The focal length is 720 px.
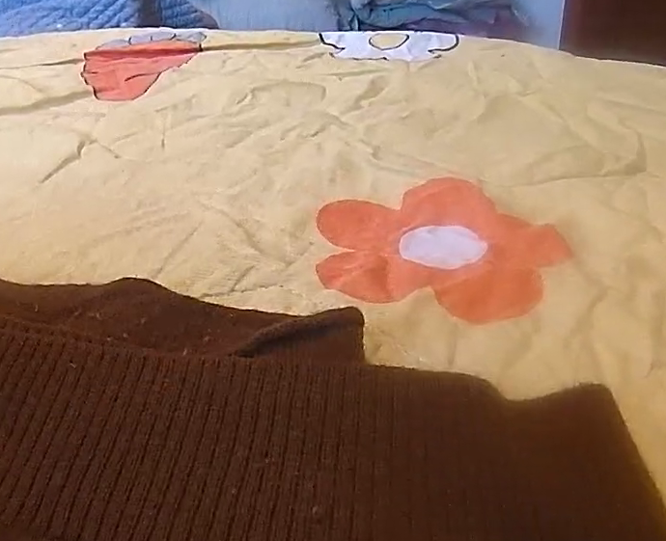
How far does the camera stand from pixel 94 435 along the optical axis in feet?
0.543

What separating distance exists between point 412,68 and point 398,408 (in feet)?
1.128

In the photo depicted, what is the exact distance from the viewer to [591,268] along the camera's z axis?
25.2 cm

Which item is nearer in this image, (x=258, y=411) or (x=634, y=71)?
(x=258, y=411)

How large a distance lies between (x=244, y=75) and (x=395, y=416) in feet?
1.106

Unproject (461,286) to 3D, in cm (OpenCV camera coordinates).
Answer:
(4.4, 0.5, 24.2)

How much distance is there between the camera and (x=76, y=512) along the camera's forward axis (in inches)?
5.81

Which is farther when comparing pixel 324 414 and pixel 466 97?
pixel 466 97

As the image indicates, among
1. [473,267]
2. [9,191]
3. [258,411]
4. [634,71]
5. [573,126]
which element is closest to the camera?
[258,411]

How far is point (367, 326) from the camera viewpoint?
22.3 centimetres

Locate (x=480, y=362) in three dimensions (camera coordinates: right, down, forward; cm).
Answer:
(4.3, 2.6, 20.6)

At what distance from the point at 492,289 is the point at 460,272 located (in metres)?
0.014

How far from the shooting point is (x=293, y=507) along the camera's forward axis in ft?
0.496

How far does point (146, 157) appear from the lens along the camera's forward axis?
347 millimetres

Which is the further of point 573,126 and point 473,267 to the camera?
point 573,126

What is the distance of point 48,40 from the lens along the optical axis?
2.006 feet

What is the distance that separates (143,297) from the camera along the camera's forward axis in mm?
219

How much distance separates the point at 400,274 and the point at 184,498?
0.401 ft

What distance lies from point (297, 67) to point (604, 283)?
0.299m

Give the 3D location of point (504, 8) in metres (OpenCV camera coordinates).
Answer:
(0.483, -0.766, 1.928)

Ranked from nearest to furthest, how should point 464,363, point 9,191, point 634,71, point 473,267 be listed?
point 464,363 → point 473,267 → point 9,191 → point 634,71

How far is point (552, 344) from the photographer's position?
0.213 m

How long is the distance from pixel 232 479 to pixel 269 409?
0.023 metres
